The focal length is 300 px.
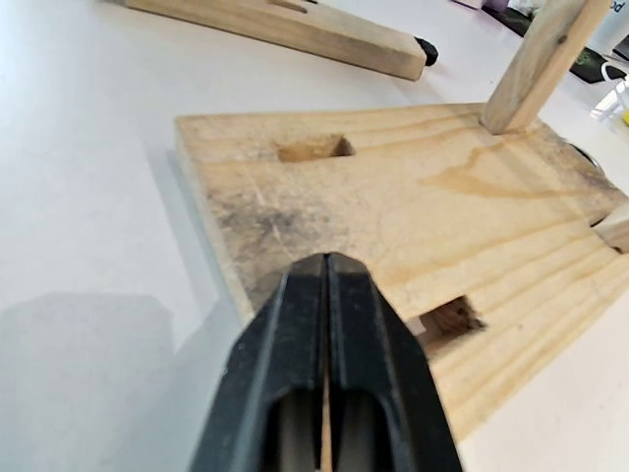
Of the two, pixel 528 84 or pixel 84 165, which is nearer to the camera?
pixel 84 165

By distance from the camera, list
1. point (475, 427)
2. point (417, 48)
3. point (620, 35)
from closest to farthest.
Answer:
point (475, 427)
point (417, 48)
point (620, 35)

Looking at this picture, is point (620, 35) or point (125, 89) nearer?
point (125, 89)

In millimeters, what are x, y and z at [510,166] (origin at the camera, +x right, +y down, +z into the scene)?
(109, -48, 170)

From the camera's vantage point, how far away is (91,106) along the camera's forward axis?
0.142 metres

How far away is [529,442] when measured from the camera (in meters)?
0.110

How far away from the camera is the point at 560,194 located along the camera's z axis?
16.9 centimetres

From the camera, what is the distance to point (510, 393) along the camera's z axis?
9.6 cm

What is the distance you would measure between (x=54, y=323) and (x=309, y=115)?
0.416 feet

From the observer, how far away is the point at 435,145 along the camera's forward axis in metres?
0.161

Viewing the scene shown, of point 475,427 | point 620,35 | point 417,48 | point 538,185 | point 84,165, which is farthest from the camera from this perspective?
point 620,35

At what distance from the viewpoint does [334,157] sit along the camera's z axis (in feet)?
0.433

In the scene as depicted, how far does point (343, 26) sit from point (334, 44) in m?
0.018

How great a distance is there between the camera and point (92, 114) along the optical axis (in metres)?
0.139

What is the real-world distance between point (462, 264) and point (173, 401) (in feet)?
0.366

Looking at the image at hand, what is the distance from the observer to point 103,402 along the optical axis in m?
0.085

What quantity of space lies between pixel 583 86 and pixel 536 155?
0.387 metres

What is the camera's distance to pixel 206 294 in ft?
0.354

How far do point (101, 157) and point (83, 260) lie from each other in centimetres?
5.1

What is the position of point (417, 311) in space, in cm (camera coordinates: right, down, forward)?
(3.3, 2.0, 10.1)

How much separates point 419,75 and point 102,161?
0.814 ft

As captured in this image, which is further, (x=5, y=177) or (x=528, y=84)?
(x=528, y=84)

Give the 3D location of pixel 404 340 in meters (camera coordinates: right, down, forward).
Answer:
(0.019, 0.019, 0.065)
